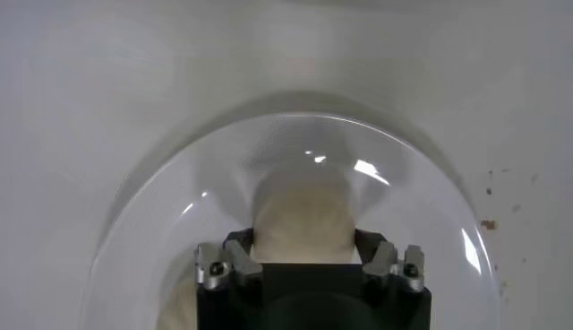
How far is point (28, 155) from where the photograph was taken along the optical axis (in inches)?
8.79

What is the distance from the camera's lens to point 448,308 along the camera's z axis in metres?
0.251

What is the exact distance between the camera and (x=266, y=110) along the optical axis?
0.242 meters

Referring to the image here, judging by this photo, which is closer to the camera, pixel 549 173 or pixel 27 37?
pixel 27 37

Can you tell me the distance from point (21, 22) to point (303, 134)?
0.233m

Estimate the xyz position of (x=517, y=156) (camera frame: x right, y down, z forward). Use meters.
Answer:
(0.209, -0.009, 0.266)

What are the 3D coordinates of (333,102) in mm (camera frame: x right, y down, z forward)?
(37, -54, 248)

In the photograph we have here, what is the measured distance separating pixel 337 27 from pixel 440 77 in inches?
3.95

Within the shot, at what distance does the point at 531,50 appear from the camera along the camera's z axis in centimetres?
26.6

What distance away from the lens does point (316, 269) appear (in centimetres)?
15.9

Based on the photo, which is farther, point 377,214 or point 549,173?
point 549,173

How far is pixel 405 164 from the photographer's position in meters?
0.238

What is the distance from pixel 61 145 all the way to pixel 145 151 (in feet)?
0.207

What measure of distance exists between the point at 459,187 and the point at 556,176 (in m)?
0.097

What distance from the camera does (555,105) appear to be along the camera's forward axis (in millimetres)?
269

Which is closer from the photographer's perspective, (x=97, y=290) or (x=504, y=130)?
(x=97, y=290)

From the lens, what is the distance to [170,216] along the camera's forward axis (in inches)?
8.63
